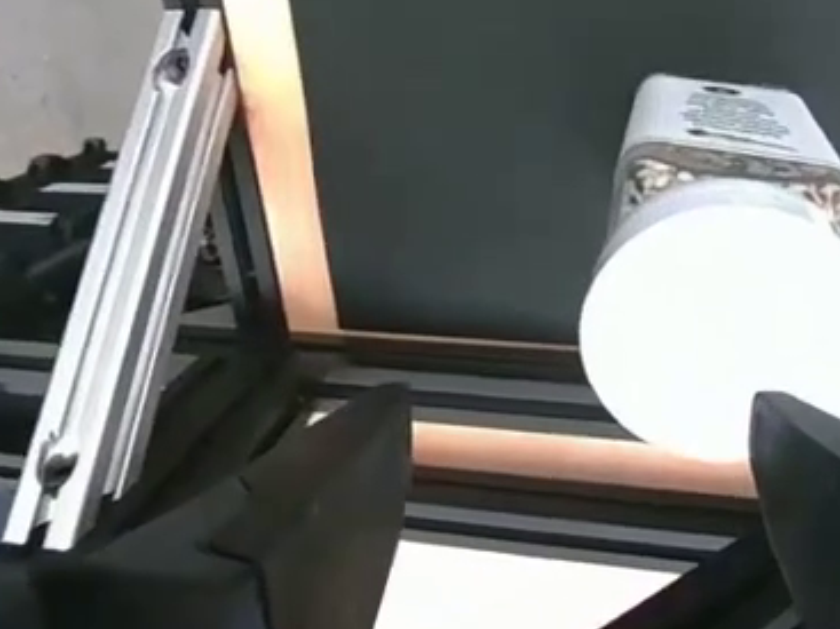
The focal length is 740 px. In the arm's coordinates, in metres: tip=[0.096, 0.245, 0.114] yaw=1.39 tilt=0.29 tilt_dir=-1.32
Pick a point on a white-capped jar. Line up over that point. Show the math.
White-capped jar: pixel (731, 264)
Going straight down, the gripper lands at: (597, 387)
Gap right in the image ≈ 0.017 m
Gap up in the image ≈ 0.021 m
Image right, in the arm's axes = (cos(yaw), sin(yaw)) = (cos(1.39), sin(1.39)) = (0.180, 0.984)
Image up, in the arm's axes = (-sin(yaw), cos(yaw)) = (-0.984, 0.180)
Move = gap right · image right + gap up · image up = 0.017 · (0.180, 0.984) + 0.021 · (-0.984, 0.180) = (-0.018, 0.021) m
New position = tip + move = (0.096, 0.245) + (-0.018, 0.021) = (0.078, 0.266) m
Distance to move = √((-0.018)² + 0.021²) = 0.028 m
Lined up already (within 0.02 m)? 0.028 ≥ 0.02, so no
